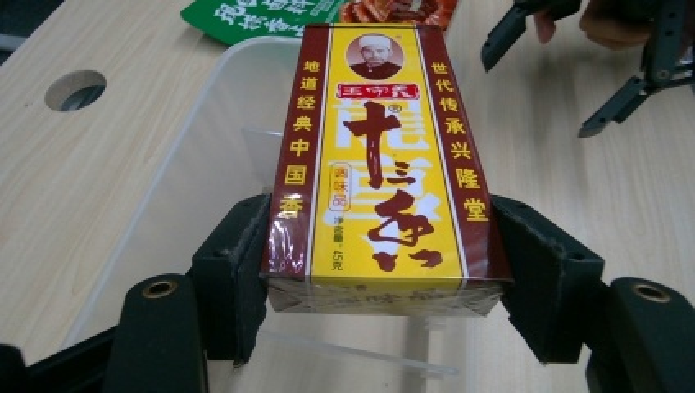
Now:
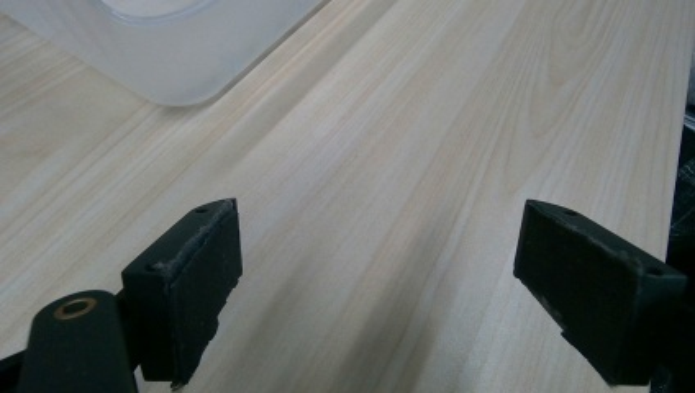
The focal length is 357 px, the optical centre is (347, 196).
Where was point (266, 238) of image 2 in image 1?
out of view
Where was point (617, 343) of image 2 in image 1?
on the gripper
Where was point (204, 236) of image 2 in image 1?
on the gripper
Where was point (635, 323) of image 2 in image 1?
on the gripper
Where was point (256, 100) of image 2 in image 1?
out of view
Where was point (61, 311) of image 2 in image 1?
on the gripper
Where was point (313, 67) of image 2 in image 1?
out of view
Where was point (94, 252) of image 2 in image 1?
out of view
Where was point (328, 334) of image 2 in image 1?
out of view
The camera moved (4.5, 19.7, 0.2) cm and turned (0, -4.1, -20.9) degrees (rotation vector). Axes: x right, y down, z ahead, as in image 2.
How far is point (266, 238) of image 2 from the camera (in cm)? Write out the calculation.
Same point in image 1: out of view, so can't triangulate
Depth ≈ 13.7 cm
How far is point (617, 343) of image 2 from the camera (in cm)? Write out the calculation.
Same point in image 1: it moves with the camera, so can't triangulate
Depth ≈ 6.6 cm
